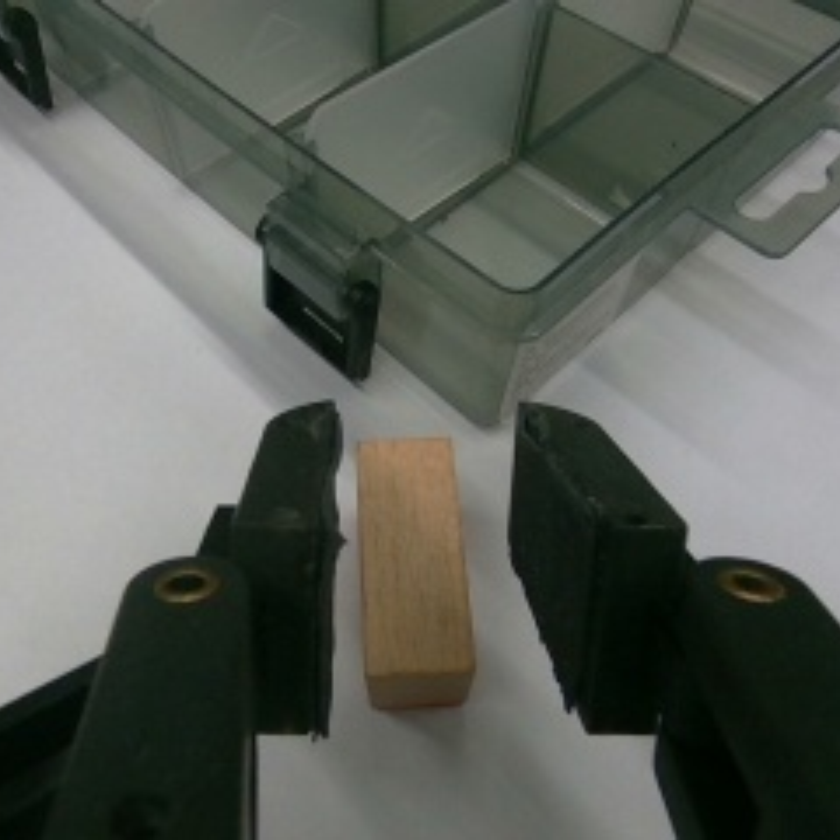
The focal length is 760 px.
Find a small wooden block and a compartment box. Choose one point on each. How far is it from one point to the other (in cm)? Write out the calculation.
Small wooden block: at (411, 568), depth ≈ 10.5 cm
Compartment box: at (474, 159), depth ≈ 17.1 cm
Gap across the image ≈ 8.1 cm
Depth gap = 17.1 - 10.5 = 6.6 cm
Straight-line distance = √(gap across the image² + depth gap²) = √(8.1² + 6.6²) = 10.4 cm
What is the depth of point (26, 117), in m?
0.198
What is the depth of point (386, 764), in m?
0.115
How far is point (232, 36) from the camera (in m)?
0.162
